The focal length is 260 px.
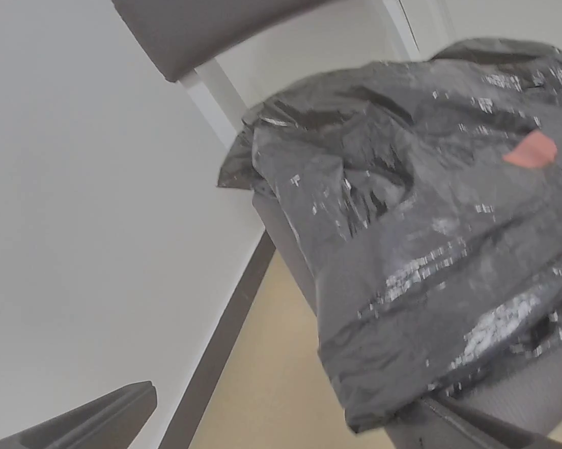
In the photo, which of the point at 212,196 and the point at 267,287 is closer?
the point at 212,196

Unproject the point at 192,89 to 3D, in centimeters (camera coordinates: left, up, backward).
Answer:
(11.3, 17.9, -31.9)

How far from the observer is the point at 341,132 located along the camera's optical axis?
0.585 feet

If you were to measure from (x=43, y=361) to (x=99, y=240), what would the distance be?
0.852ft

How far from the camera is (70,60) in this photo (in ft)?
1.472

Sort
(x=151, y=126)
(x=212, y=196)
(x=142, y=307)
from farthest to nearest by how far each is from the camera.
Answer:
(x=212, y=196)
(x=151, y=126)
(x=142, y=307)

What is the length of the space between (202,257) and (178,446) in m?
0.517

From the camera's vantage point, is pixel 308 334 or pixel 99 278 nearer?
pixel 99 278

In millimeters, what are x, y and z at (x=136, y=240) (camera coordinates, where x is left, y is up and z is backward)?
(326, -31, -549)

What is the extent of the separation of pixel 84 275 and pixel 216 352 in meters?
0.415

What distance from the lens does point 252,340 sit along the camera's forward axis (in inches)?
28.32

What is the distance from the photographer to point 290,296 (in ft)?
2.540

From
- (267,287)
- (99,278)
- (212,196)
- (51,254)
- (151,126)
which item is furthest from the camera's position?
(267,287)

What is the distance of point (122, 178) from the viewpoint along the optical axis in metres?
0.537

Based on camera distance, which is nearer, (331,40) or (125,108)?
(331,40)

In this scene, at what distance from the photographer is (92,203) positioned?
466mm

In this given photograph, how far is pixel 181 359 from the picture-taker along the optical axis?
0.582m

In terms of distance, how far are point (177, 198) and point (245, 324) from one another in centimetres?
42.8

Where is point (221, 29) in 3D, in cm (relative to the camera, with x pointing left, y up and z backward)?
(7.0, 24.0, -28.2)

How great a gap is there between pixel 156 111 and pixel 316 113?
1.981 feet

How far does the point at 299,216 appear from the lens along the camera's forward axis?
0.427 feet

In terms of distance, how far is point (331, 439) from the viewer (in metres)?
0.419

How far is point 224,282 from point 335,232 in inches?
27.20
